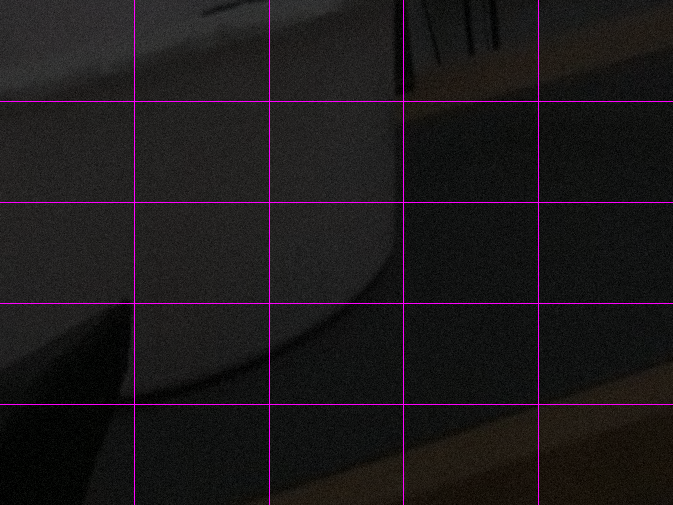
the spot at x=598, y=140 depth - 0.43 m
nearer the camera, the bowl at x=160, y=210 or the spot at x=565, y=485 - the spot at x=565, y=485
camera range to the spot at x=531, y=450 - 0.21 m
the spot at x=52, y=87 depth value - 0.22 m
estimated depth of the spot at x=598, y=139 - 0.43 m
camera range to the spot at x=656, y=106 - 0.46 m
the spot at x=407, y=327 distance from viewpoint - 0.28 m
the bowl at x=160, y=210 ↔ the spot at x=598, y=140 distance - 0.29 m
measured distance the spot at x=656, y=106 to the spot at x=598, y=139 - 0.07 m
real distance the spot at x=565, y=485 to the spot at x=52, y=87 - 0.18 m
